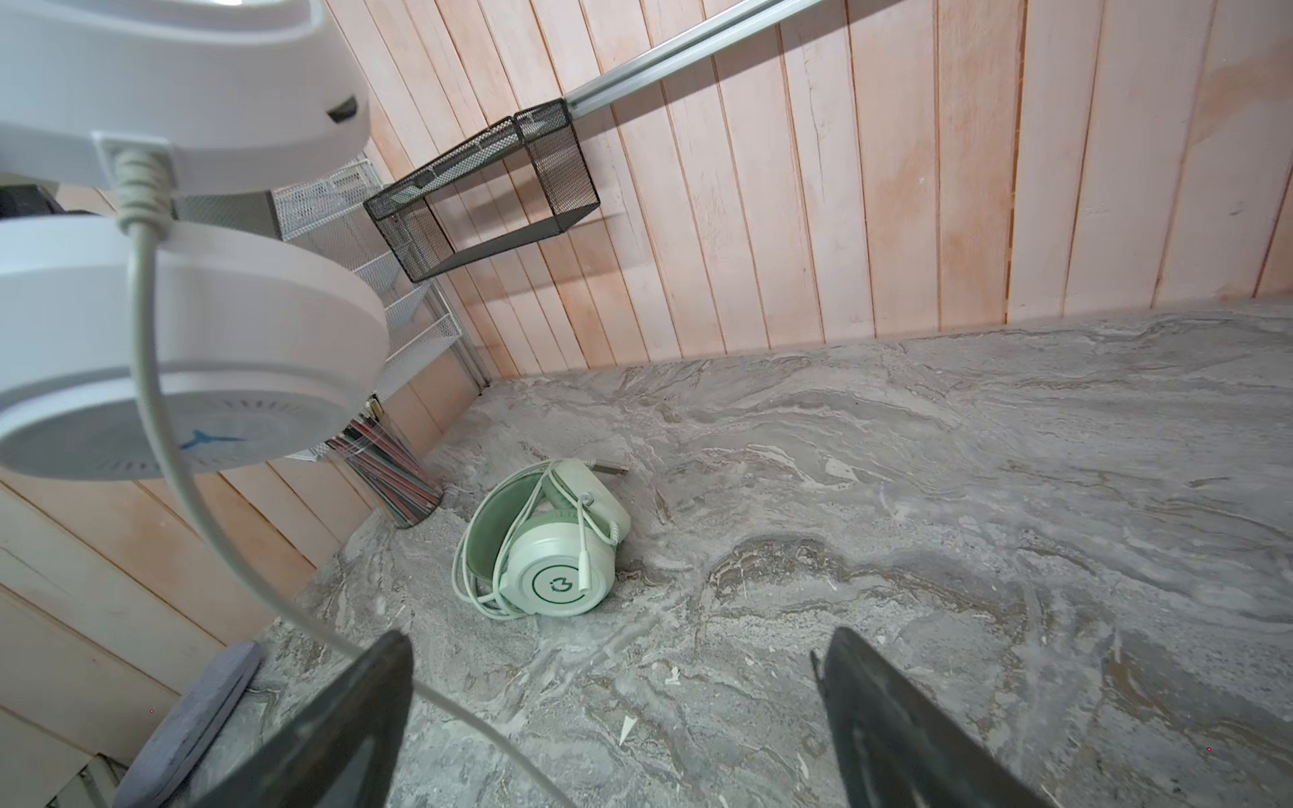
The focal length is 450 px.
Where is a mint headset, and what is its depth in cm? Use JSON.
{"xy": [553, 553], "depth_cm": 38.5}
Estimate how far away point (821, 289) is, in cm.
62.2
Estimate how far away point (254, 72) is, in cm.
10.8
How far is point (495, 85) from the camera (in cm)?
66.2
